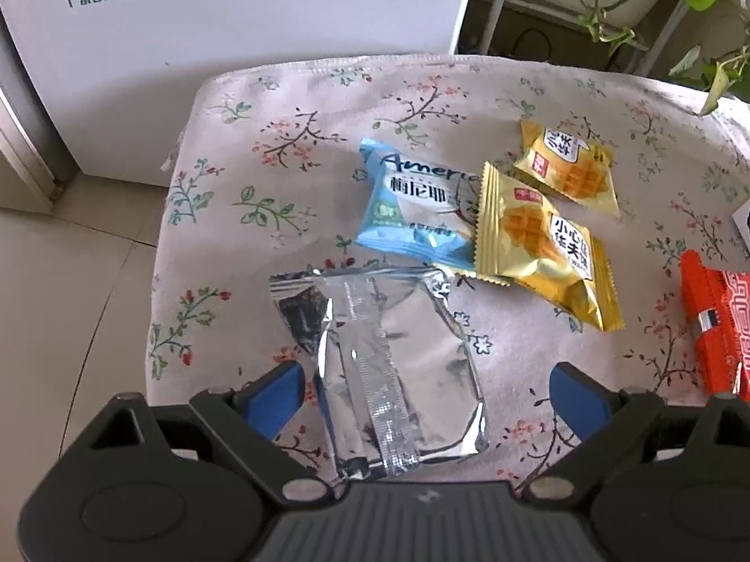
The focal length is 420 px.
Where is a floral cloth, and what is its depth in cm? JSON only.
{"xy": [271, 189], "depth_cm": 21.3}
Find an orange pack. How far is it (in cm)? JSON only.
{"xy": [741, 317], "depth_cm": 19.0}
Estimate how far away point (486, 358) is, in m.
0.185
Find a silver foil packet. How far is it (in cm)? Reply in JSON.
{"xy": [399, 398], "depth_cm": 14.2}
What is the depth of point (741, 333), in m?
0.183
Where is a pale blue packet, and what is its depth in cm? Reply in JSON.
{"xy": [421, 210], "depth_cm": 17.8}
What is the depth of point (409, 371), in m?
0.146
